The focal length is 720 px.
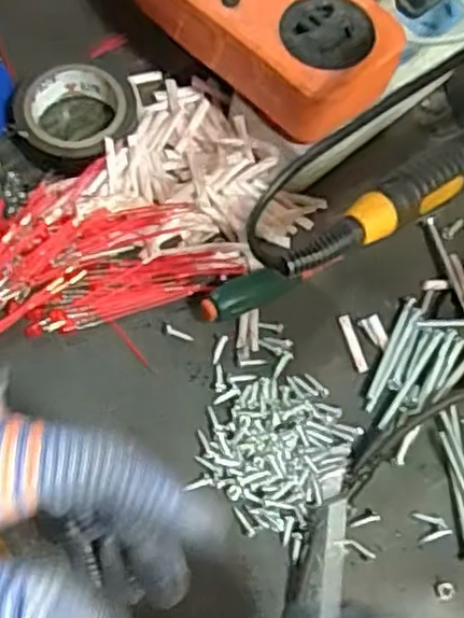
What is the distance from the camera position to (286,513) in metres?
0.313

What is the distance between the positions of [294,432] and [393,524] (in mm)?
61

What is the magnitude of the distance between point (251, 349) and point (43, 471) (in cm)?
16.8

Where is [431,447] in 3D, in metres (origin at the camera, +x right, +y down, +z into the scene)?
(0.092, 0.067, 0.340)

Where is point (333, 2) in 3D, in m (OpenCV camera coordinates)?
(0.043, -0.133, 0.355)

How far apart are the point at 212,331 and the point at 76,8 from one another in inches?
8.30

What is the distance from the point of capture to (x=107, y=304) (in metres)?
0.345

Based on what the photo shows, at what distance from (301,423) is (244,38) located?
0.566ft

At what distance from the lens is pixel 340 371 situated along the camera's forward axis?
0.350 m

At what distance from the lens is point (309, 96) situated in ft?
1.105

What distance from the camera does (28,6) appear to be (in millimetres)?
429

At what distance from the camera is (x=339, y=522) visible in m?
0.316

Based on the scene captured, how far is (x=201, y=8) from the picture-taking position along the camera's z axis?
349mm

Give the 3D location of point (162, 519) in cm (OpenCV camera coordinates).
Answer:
(-2.0, 6.1, 20.0)

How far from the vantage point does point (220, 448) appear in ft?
1.059

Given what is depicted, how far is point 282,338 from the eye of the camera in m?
0.351
